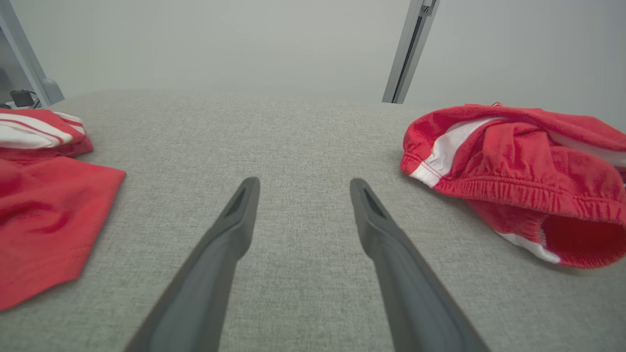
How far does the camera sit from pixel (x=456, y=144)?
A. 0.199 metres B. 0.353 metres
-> A
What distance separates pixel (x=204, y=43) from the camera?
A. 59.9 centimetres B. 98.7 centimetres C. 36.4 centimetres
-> A
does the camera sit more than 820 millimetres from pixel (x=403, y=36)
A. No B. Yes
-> A
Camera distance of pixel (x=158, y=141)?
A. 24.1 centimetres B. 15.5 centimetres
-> A
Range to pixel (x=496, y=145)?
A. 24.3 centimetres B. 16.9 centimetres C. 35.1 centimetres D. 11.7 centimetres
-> B
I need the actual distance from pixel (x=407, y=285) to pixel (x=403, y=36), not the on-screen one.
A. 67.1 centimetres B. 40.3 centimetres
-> A
